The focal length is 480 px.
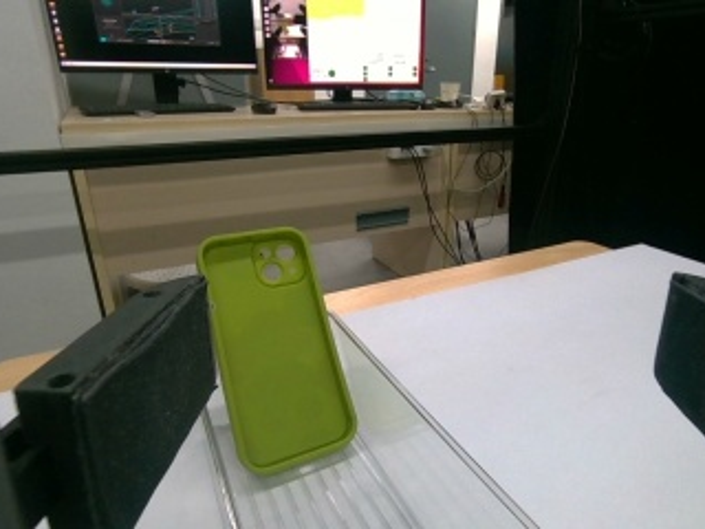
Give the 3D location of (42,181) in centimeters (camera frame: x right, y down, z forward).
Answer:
(-75.9, -20.3, 121.5)

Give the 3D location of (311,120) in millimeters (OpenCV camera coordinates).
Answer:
(-120, -431, 1434)

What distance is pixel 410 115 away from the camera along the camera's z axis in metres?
1.56

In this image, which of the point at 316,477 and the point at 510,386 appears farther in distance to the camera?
the point at 510,386

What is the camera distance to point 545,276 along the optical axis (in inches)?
22.39

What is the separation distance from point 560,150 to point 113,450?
1.57m

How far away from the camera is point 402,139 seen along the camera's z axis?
125.2cm

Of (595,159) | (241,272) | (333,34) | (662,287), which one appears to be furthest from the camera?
(333,34)

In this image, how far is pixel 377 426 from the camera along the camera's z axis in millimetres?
335

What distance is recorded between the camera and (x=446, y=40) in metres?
3.56

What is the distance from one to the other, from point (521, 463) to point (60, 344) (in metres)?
1.39

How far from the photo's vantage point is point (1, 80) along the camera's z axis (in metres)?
1.12

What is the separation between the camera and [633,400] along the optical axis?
352 millimetres

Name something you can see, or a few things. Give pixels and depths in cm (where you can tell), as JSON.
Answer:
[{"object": "wooden desk", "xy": [278, 186], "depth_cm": 149.6}, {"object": "clear ribbed plastic tray", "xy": [399, 488]}, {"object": "green phone case", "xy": [278, 344], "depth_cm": 31.8}]

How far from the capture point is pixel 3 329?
127.7 centimetres

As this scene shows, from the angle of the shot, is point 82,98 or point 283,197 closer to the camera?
point 283,197

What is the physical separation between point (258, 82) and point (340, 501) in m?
1.85

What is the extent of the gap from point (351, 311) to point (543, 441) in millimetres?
264
